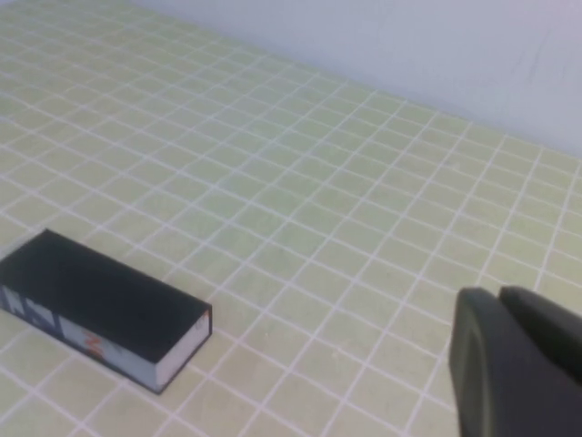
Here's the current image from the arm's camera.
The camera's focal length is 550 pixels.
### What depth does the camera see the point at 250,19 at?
Approx. 0.856 metres.

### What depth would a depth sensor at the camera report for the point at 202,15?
Approx. 0.899 metres.

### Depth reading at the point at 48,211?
Approx. 0.560 metres.

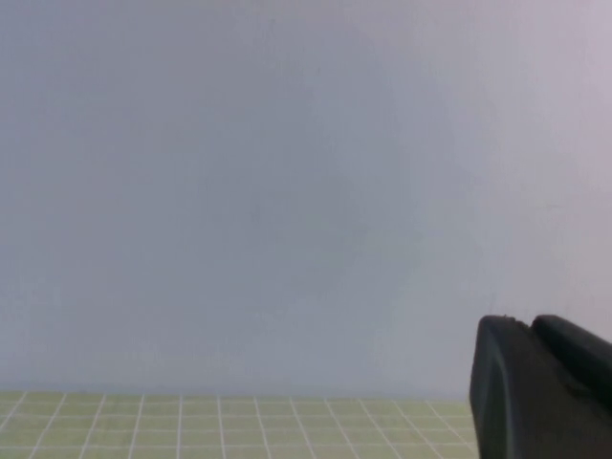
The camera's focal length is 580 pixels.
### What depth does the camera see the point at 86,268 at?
Approx. 0.717 metres.

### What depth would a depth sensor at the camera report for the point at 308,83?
Approx. 0.715 metres.

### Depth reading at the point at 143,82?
Approx. 0.684 metres.

